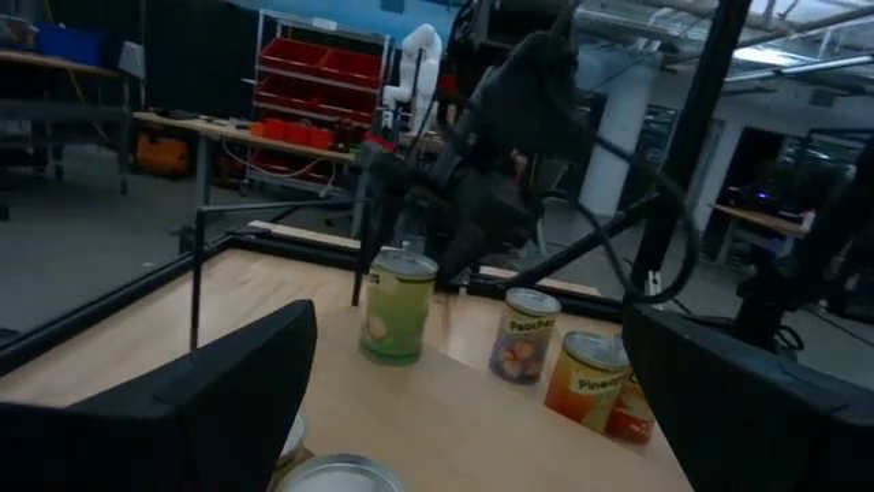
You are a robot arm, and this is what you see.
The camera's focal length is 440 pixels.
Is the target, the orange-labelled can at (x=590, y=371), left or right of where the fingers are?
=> right
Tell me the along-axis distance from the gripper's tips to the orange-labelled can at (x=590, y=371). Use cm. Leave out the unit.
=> 26.4
